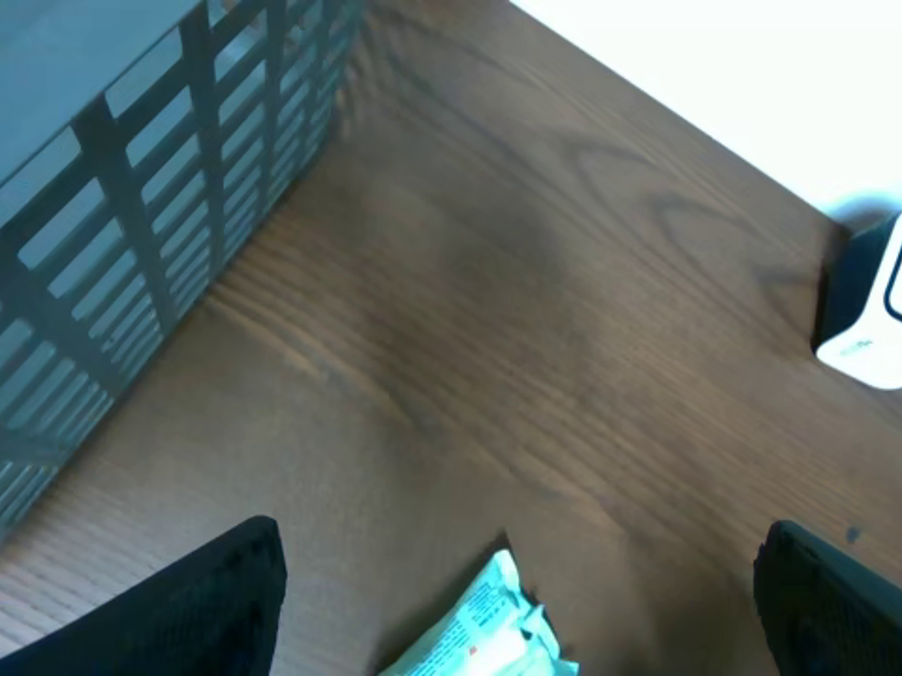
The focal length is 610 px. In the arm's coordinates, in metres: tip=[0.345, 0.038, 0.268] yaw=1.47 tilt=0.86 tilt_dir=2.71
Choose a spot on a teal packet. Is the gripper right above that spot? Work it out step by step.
Teal packet: at (495, 639)
Going straight down, the gripper lands at: (334, 551)
Gap right in the picture: about 0.087 m
Gap up in the picture: about -0.043 m
Picture right, in the arm's axes = (cos(yaw), sin(yaw)) = (cos(1.47), sin(1.47)) = (0.101, 0.995)
Picture up, in the arm's axes = (-sin(yaw), cos(yaw)) = (-0.995, 0.101)
Move = gap right * picture right + gap up * picture up = 0.087 * (0.101, 0.995) + (-0.043) * (-0.995, 0.101) = (0.052, 0.082) m
Target = tip + move = (0.345, 0.038) + (0.052, 0.082) = (0.397, 0.120) m
Length of the move = sqrt(0.052^2 + 0.082^2) = 0.097 m
Lined up (within 0.02 m)? 0.097 >= 0.02, so no
